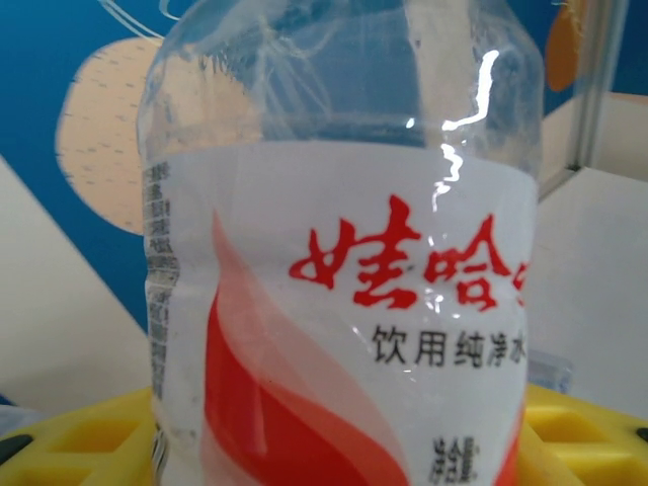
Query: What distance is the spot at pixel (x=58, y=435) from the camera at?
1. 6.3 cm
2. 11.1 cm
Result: 1. 6.3 cm
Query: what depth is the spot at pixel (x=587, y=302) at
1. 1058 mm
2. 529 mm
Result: 2. 529 mm
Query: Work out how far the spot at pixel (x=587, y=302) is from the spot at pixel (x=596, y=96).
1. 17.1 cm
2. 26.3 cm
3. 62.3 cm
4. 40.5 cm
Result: 4. 40.5 cm
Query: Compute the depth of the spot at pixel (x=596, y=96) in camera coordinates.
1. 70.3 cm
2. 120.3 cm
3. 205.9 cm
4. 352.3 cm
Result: 1. 70.3 cm
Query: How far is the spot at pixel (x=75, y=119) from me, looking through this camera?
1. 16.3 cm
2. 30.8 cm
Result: 2. 30.8 cm
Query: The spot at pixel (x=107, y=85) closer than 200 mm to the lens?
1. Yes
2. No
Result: 2. No
